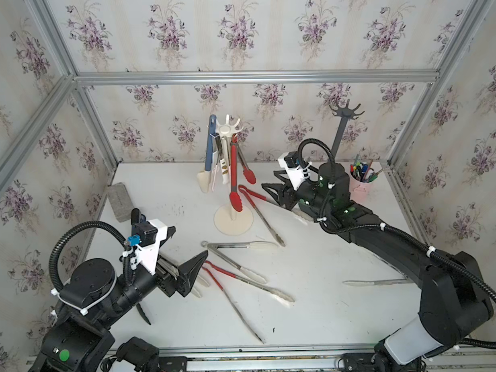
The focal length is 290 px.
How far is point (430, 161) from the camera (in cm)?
106.1
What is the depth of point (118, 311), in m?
0.474
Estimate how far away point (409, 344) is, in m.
0.585
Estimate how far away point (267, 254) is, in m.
0.973
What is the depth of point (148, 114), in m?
1.099
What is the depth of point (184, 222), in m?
1.044
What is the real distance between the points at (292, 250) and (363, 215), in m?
0.395
